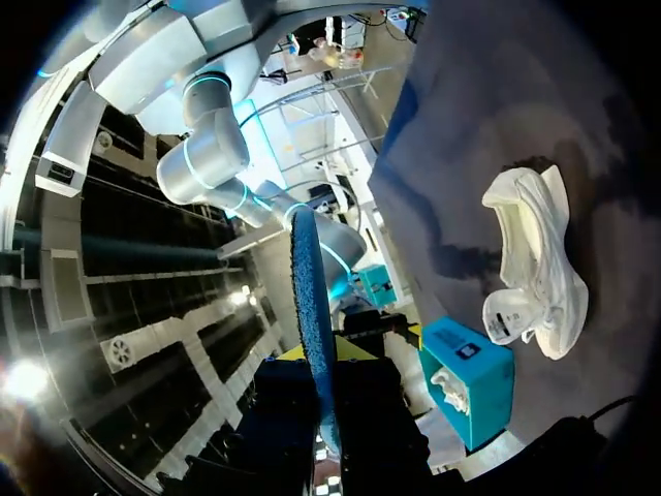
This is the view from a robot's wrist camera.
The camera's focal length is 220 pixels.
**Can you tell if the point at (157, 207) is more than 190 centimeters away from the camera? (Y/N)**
Y

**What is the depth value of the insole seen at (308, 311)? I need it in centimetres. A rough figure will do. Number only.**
7

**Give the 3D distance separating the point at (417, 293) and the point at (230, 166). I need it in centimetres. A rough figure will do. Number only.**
87

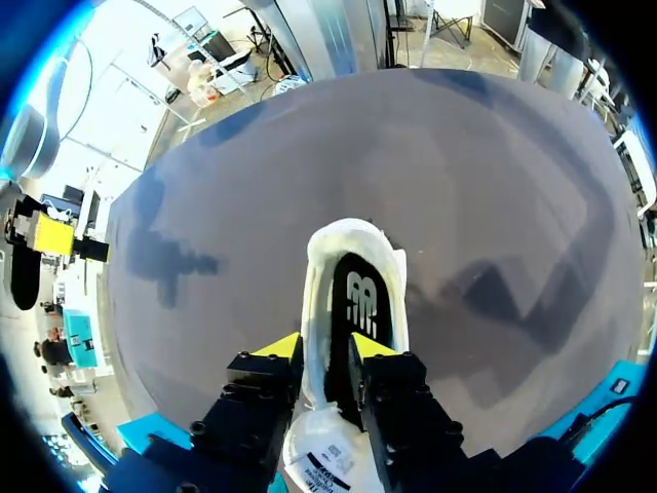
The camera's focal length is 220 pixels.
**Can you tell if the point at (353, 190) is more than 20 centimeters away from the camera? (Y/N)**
Y

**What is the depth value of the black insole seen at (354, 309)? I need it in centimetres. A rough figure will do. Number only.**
13

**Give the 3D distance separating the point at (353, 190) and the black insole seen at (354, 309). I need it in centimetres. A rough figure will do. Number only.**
16

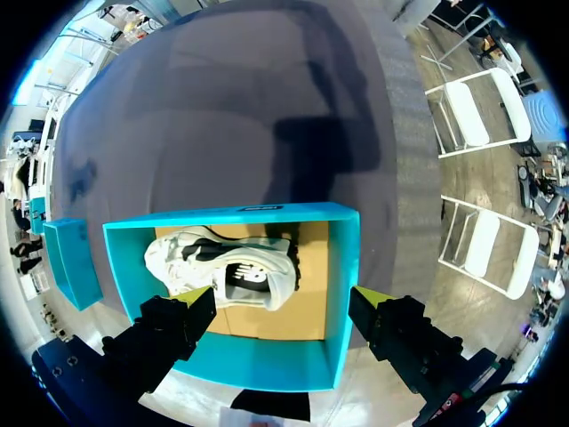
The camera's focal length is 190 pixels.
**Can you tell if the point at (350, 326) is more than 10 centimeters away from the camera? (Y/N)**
Y

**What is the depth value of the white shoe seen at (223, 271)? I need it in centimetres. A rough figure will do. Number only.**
23

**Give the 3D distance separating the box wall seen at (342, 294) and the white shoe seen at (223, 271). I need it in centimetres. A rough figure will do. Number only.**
15

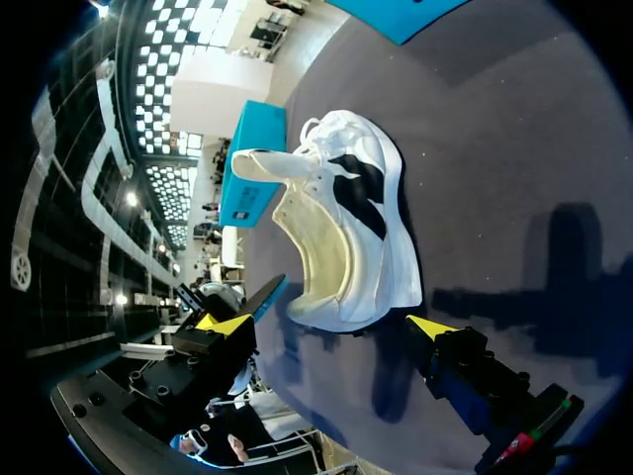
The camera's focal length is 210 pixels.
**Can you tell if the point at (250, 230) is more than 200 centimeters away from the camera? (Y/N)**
N

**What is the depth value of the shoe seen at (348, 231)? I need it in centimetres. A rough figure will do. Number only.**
17

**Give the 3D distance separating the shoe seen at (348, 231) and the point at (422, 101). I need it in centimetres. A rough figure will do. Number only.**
18

